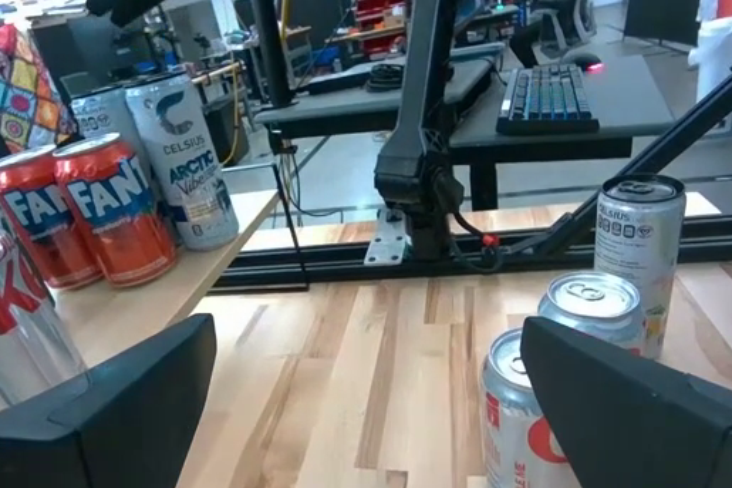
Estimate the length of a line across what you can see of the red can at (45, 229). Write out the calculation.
Actual size ≈ 12.1 cm
Edges: (18, 154), (67, 287)
Size in the image = √((67 - 18)² + (287 - 154)²) = 142 px
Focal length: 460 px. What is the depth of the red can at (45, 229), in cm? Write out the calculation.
Depth = focal length · actual size / size in the image = 460 · 12.1 / 142 = 39.2 cm
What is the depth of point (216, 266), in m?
0.411
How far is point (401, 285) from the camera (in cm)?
58.2
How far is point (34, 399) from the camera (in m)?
0.065
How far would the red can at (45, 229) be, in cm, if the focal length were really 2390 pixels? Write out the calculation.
Depth = focal length · actual size / size in the image = 2390 · 12.1 / 142 = 203.7 cm
